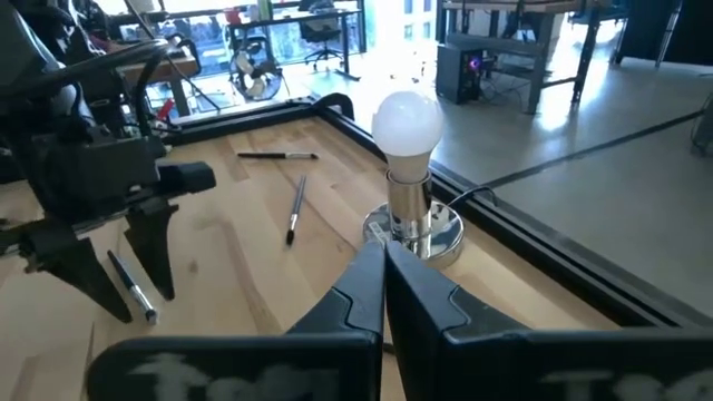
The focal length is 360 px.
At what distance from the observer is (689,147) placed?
7.646 feet

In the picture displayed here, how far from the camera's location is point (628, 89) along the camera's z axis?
3381 millimetres

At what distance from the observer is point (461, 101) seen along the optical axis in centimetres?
340.1

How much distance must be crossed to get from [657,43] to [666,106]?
125.8 cm

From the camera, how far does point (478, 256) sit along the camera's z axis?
0.341 m

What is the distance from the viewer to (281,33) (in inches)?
163.40

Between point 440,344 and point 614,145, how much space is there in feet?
9.752

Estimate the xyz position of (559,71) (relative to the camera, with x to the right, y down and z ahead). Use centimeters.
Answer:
(195.0, -119.1, 340.8)

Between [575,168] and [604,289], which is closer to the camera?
[604,289]

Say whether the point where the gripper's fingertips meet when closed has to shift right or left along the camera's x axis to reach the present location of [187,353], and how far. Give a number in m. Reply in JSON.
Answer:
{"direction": "left", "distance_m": 0.026}

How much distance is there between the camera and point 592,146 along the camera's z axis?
8.005ft

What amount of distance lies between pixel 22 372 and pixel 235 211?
0.759 ft

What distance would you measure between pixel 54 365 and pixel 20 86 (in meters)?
0.203

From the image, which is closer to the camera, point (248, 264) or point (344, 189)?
point (248, 264)

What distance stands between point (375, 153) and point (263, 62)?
3.541 m

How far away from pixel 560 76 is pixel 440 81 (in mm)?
1084

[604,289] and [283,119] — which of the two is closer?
[604,289]

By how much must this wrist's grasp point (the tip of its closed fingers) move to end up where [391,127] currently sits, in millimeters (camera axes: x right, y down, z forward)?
(19, -74, 178)

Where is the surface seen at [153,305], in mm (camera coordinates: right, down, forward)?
(-175, 95, 314)

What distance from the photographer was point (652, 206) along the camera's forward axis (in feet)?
5.947

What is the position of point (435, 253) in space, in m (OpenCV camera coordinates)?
(0.073, 0.050, 0.326)

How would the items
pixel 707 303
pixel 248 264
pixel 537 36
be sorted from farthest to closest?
pixel 537 36 → pixel 707 303 → pixel 248 264

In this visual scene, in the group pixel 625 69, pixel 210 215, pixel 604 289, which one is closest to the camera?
pixel 604 289

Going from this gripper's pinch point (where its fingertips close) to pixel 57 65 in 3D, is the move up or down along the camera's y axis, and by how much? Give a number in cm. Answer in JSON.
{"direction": "up", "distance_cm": 10.4}

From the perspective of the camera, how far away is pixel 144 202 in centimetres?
28.8

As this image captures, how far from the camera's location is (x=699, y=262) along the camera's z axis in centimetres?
146.9

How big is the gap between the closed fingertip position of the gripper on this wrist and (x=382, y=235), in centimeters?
24.1
